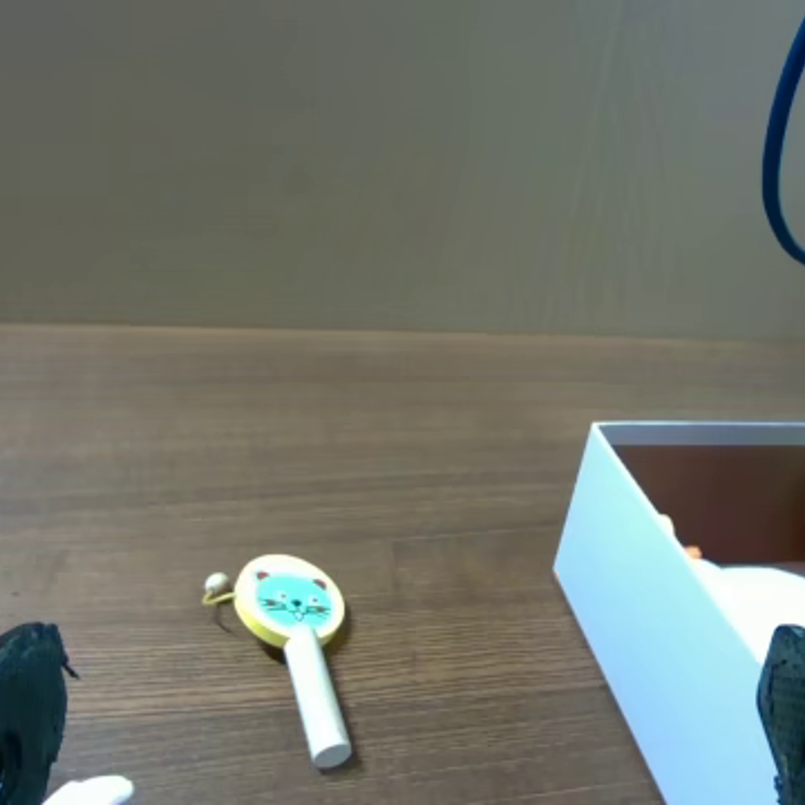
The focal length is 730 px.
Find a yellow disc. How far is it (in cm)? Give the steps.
Pixel: (289, 595)
Endpoints: (233, 601), (343, 601)
Apparent span = 343 - 233 = 110 px
Real span ~ 4.9 cm
Depth = focal length * real span / apparent span = 730 * 4.9 / 110 = 32.5 cm
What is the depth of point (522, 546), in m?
0.40
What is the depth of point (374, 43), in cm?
52.1
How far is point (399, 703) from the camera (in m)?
0.30
